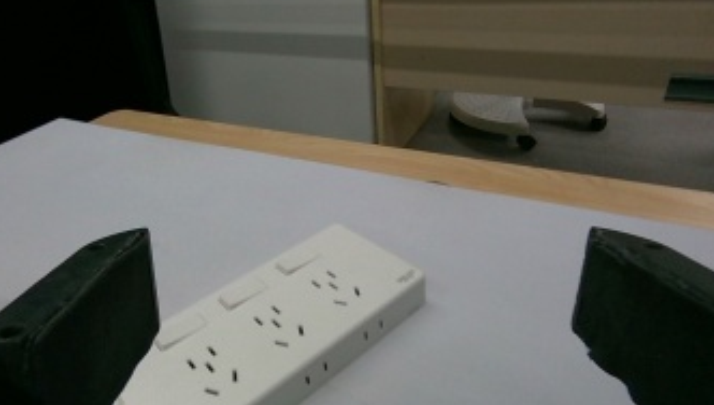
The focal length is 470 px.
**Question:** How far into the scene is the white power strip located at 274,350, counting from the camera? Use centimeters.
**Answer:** around 24.8 cm

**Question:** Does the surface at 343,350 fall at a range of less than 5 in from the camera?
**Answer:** no

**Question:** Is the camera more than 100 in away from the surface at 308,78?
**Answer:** no

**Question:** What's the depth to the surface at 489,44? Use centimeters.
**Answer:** around 140.4 cm

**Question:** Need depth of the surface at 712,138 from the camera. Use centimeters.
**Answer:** around 182.6 cm

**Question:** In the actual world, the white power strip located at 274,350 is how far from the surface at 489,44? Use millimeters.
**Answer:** around 1346 mm

